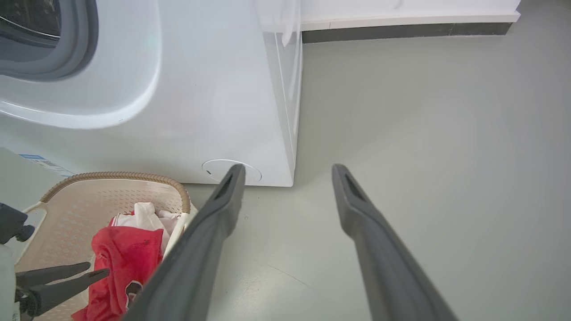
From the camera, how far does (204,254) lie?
67 millimetres

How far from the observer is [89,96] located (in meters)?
0.30

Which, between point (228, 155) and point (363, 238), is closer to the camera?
point (363, 238)

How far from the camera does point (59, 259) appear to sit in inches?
15.17

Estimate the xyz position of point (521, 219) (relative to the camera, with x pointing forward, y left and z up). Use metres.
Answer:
(0.391, -0.451, -0.117)

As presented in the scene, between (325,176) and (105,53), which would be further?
(325,176)

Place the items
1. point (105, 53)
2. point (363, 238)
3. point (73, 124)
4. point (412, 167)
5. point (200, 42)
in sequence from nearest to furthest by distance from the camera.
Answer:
1. point (363, 238)
2. point (200, 42)
3. point (105, 53)
4. point (73, 124)
5. point (412, 167)

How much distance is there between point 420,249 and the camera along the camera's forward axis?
390mm

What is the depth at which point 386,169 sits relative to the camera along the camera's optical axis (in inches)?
19.14

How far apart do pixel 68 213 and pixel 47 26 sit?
1.087 feet

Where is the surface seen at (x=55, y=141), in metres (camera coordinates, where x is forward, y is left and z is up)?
(0.379, 0.412, 0.029)

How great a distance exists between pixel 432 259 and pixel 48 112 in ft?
2.27

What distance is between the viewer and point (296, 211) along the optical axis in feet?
1.51

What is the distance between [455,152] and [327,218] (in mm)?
333

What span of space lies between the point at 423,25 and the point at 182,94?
0.80 m

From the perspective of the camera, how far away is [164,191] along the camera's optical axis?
38.0 cm

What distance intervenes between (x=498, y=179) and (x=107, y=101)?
2.379 feet

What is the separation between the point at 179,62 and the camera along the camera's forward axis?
219 mm

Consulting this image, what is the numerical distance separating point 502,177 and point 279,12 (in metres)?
0.54

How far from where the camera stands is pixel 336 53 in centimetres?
73.7

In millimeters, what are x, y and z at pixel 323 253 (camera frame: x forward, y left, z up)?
(409, -74, -180)

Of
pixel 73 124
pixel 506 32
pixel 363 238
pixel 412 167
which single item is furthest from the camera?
pixel 506 32

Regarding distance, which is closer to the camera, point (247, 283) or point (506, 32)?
point (247, 283)
